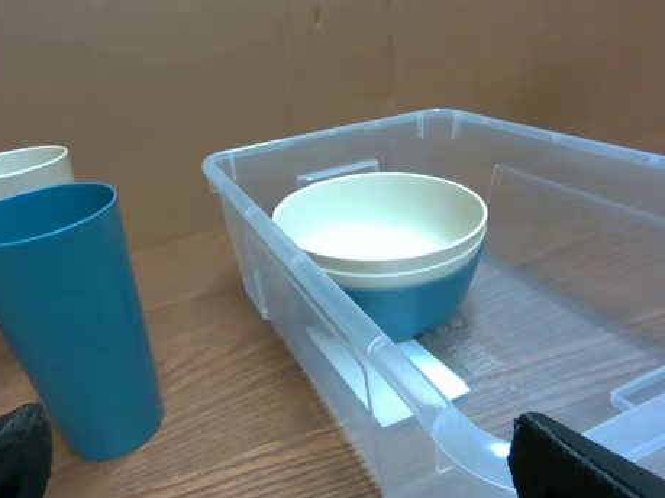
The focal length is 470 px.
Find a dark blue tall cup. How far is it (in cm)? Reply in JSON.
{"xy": [39, 246], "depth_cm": 23.0}
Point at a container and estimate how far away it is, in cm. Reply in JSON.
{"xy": [593, 333], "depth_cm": 36.5}
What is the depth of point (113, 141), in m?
0.539
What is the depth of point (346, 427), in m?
0.303
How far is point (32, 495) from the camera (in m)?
0.089
